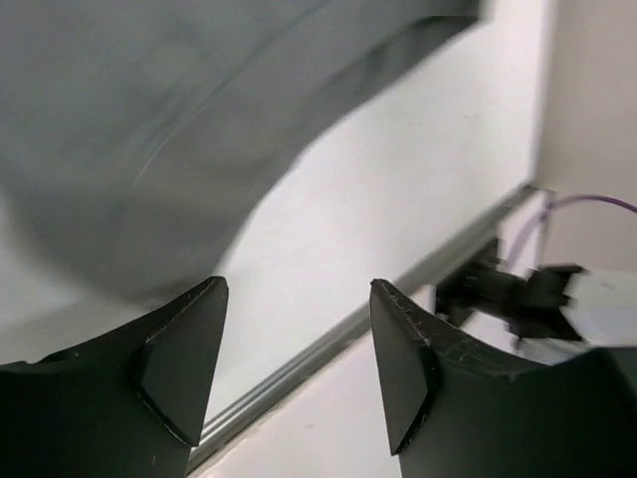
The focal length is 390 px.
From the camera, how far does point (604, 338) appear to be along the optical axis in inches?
16.01

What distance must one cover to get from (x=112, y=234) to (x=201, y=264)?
6.0 cm

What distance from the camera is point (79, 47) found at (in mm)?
180

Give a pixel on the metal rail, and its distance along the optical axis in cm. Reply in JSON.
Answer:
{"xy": [334, 343], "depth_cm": 37.7}

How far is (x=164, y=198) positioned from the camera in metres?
0.23

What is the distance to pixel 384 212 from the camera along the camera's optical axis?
0.39 m

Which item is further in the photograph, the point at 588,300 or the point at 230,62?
the point at 588,300

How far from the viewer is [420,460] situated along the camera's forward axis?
0.08m

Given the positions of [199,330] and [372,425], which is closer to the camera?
[199,330]

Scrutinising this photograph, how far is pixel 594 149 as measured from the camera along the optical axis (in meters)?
0.63

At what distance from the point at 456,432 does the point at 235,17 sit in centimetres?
24.6

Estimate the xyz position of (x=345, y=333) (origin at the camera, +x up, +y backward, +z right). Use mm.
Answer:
(-89, -386, 34)

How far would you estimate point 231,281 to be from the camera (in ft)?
0.90

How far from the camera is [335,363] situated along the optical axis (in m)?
0.38

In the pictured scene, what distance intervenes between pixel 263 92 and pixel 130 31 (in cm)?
8.7

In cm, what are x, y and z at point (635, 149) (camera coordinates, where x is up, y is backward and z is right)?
(14.3, -59.6, 50.0)

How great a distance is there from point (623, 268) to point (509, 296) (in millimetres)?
340

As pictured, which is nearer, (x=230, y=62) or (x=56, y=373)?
(x=56, y=373)
